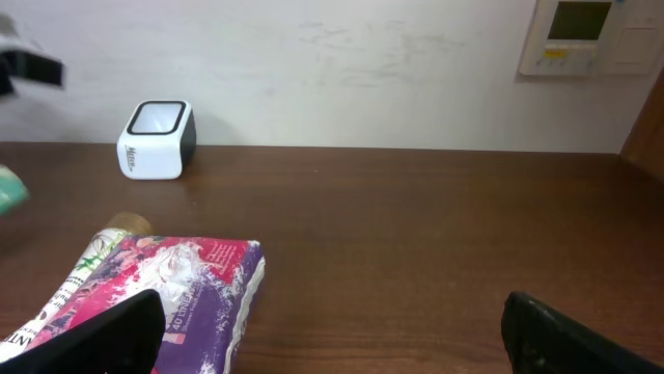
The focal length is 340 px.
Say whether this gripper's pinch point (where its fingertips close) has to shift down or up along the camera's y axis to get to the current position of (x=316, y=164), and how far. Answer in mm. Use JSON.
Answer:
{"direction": "up", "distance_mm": 70}

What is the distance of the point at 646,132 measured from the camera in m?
0.599

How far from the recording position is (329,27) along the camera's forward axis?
537 mm

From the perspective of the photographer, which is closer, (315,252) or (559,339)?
(559,339)

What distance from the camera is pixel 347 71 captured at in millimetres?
569

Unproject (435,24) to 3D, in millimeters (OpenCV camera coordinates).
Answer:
(171, -259, 538)

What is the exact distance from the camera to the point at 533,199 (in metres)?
0.488

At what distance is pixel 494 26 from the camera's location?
54.0cm

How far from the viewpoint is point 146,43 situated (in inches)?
21.38

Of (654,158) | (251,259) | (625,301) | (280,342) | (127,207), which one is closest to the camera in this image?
(251,259)

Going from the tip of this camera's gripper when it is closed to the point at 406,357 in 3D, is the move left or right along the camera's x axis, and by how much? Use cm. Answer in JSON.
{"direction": "right", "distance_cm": 6.2}

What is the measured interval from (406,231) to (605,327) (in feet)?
0.669

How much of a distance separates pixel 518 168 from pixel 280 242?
1.437 feet

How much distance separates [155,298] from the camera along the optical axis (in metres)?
0.091

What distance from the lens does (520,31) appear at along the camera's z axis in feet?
1.788

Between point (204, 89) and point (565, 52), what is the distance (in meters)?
0.615

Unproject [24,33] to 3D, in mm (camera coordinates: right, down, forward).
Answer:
(-488, -243, 535)

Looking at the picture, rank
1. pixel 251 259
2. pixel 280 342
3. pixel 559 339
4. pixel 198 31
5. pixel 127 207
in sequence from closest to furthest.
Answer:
pixel 559 339 < pixel 251 259 < pixel 280 342 < pixel 127 207 < pixel 198 31

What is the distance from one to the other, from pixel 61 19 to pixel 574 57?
83.6 cm

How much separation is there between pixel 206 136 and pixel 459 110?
46.3 cm

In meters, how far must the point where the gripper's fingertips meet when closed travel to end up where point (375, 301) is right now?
0.238

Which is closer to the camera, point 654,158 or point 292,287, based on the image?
point 292,287

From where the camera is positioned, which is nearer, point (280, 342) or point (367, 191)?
point (280, 342)

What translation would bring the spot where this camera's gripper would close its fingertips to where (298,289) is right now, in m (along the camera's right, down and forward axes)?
(-0.030, 0.066, 0.234)

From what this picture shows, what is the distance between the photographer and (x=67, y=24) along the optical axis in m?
0.529

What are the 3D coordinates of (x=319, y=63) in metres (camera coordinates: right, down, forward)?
(-0.017, -0.204, 0.563)

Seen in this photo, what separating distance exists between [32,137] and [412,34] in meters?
0.709
